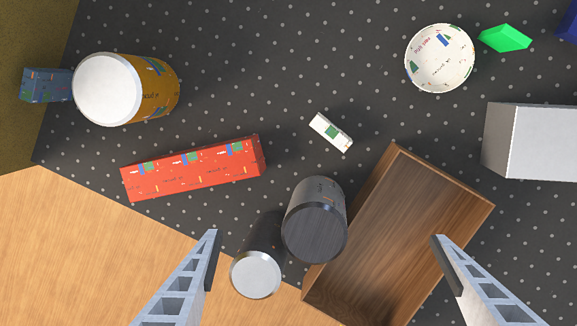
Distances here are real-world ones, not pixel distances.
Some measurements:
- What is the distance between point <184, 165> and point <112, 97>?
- About 113 mm.
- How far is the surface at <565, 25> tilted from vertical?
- About 0 deg.
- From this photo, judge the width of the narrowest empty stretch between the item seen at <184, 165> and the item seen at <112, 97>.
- About 48 mm.
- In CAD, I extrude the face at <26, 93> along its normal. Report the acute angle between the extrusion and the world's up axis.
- About 0 deg.
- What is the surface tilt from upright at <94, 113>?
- About 90 deg.
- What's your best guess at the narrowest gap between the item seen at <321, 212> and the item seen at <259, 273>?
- About 11 mm.
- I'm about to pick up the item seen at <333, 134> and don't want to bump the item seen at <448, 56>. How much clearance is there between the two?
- About 93 mm.
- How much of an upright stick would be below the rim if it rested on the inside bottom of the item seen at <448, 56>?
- About 17 mm.
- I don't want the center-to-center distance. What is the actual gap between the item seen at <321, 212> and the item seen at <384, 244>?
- About 5 mm.
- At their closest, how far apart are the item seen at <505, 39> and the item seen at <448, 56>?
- About 13 mm.
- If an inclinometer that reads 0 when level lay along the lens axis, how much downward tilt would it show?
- About 77 deg.
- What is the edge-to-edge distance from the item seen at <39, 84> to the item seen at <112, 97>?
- About 60 mm.
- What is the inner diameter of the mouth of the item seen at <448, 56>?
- About 72 mm.
